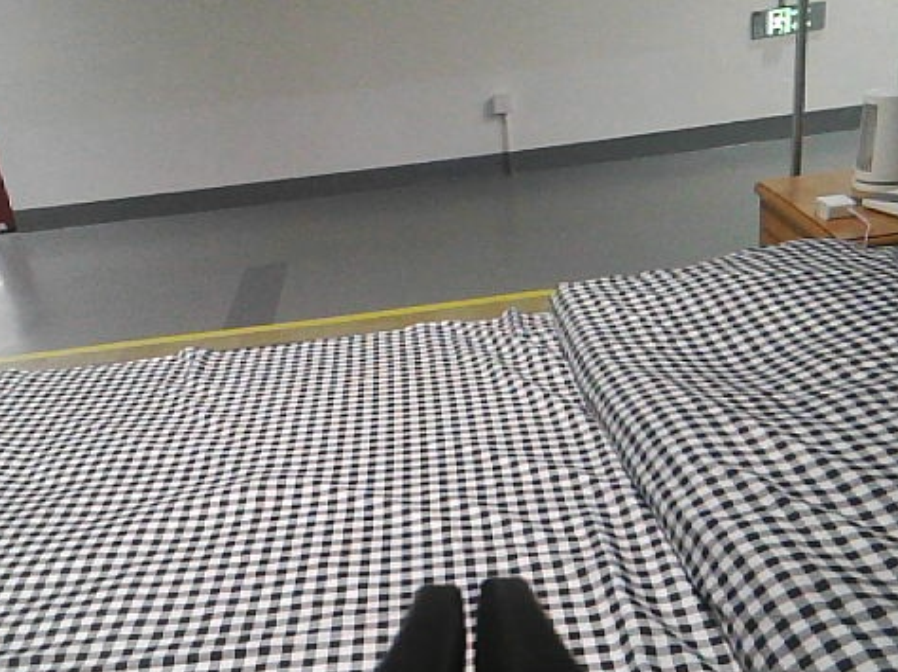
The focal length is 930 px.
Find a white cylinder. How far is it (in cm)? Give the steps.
Pixel: (891, 131)
Opposite edges: (887, 183), (892, 89)
Size in the image = sqrt((892 - 887)**2 + (183 - 89)**2) = 94 px
Physical size ~ 17.6 cm
Depth = focal length * physical size / size in the image = 930 * 17.6 / 94 = 174.1 cm
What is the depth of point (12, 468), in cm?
119.7
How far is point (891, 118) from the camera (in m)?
1.804
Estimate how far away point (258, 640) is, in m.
0.823
